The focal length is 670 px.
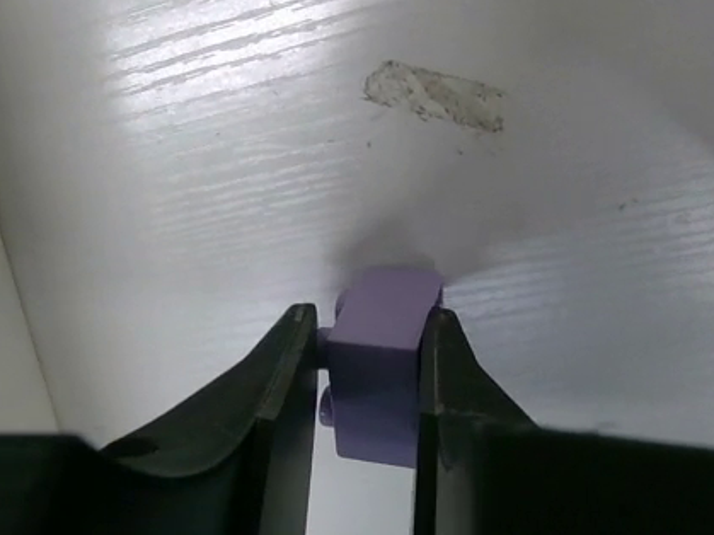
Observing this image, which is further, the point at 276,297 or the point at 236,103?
the point at 276,297

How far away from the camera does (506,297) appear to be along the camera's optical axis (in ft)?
0.527

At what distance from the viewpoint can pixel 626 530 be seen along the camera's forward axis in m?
0.031

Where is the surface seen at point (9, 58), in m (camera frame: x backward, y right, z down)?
(-0.150, -0.078, -0.047)

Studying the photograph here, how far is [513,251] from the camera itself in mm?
155

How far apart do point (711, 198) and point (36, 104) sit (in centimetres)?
15.3

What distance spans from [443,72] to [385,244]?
0.042 metres

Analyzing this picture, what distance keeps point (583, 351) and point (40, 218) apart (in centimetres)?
13.9

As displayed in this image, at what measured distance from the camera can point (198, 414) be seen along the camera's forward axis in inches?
3.45

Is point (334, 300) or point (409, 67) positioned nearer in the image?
point (409, 67)

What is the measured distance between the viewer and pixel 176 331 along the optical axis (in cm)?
17.8

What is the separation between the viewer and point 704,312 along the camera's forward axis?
6.11 inches

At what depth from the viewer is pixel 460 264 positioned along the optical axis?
15.8 cm

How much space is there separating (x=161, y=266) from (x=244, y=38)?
0.062 metres

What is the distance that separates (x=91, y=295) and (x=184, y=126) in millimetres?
55

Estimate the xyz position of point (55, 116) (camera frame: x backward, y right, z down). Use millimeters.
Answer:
(-155, -70, -35)

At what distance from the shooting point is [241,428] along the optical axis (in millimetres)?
83

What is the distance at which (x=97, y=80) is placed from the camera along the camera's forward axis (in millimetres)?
150

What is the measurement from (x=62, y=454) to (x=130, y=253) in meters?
0.141

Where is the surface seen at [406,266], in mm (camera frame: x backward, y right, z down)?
(-160, 12, 0)
